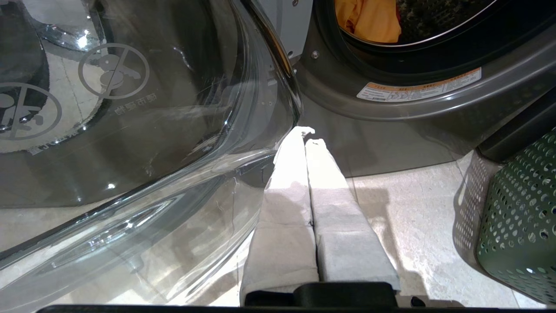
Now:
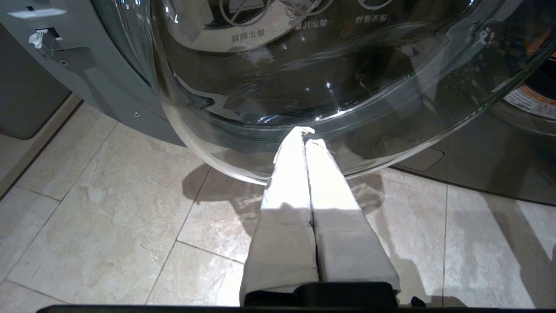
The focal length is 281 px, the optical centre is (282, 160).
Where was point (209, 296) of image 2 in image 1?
out of view
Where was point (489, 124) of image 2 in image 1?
[356, 123]
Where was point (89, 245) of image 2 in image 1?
out of view
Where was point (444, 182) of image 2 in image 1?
[349, 176]
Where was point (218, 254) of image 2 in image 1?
out of view
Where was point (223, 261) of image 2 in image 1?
out of view
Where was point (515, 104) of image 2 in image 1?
[371, 99]
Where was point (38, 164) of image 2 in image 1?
out of view
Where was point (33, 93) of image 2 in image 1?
out of view
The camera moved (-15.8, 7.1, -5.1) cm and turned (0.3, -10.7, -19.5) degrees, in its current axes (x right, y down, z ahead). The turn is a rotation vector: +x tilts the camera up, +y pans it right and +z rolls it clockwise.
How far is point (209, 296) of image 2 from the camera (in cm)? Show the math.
Match in image 1: out of view, so can't triangulate
Depth by eye ≈ 64.7 cm
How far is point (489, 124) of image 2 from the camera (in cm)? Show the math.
Match in image 1: (356, 123)
Lens distortion: small
Without the rotation = (356, 123) rotated by (-0.3, 10.7, 19.5) degrees = (423, 160)
Disparity in x = 423 − 489 = -66 px
Pixels from centre = 423 − 282 = 141 px
Depth = (focal length × move right − pixels from centre × move ahead) / disparity = (281 × (-15.8) − 141 × (-5.1)) / (-66) = (-4439.8 − (-719.1)) / (-66) = -3720.7 / (-66) = 56.4 cm
